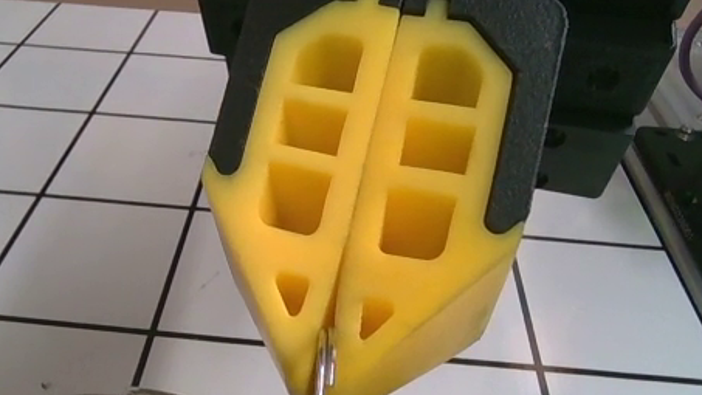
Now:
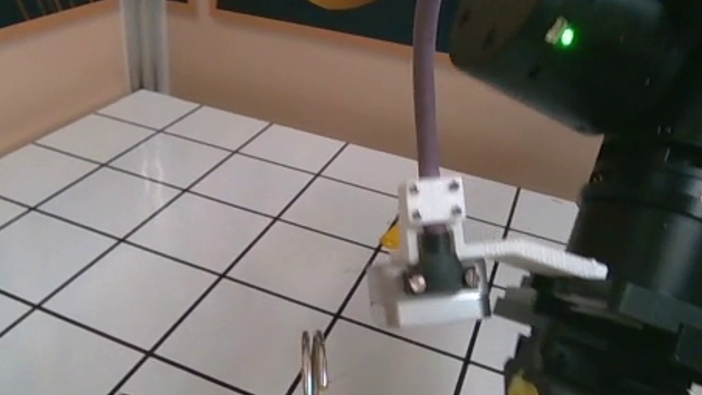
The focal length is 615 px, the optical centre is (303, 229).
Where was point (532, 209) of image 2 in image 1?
hidden
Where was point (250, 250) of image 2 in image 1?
[68, 157]
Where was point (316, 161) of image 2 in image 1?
[126, 38]
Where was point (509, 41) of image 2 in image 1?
moved
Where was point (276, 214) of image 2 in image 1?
[91, 108]
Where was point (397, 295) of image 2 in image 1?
hidden
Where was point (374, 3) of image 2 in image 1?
out of view
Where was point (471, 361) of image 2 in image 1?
hidden
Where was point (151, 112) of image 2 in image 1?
out of view
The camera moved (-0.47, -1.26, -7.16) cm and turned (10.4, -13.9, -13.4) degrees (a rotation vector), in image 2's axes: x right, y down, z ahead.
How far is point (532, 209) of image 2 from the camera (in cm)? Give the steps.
In image 1: hidden, so can't triangulate
Depth ≈ 63.0 cm
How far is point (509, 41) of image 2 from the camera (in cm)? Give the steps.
In image 1: it moved, so can't triangulate
Depth ≈ 19.5 cm
